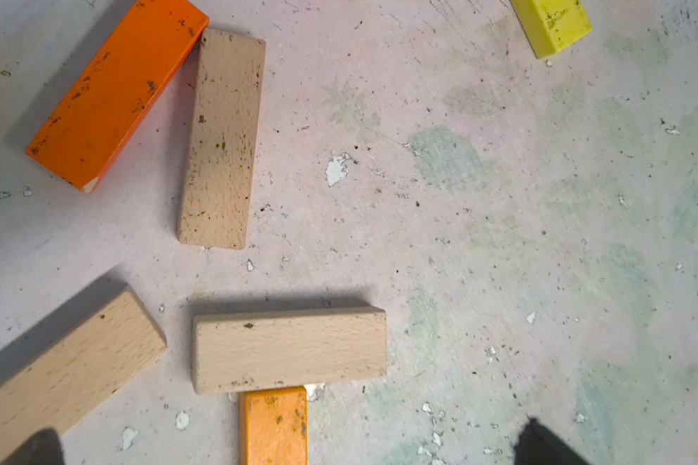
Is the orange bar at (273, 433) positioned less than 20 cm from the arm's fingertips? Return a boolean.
true
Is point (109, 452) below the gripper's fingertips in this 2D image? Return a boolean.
true
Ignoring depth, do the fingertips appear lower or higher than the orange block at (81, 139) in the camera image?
lower
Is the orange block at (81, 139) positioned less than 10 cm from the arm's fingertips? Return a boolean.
false
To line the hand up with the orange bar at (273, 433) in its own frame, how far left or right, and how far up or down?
0.7 cm left, then 10.3 cm down
